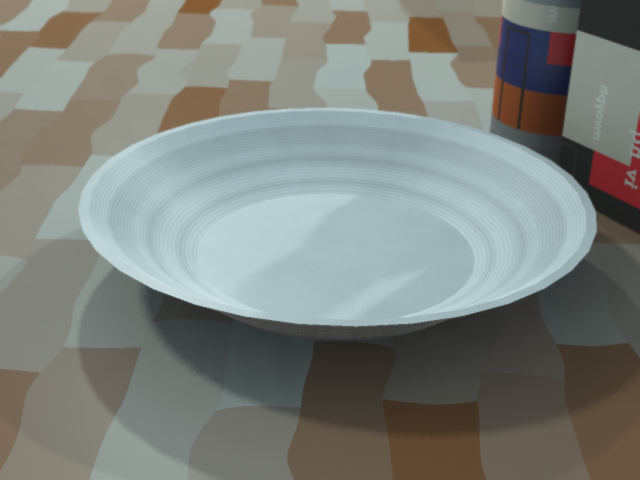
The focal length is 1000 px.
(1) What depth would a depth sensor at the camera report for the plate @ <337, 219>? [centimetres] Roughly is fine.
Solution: 34 cm
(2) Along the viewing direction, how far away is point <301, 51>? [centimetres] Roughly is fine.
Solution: 53 cm
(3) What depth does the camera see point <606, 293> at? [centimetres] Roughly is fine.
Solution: 31 cm
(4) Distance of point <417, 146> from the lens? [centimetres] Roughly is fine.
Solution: 37 cm
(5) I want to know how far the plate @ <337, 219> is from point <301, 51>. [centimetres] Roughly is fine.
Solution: 22 cm
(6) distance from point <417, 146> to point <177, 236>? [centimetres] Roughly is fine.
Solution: 10 cm
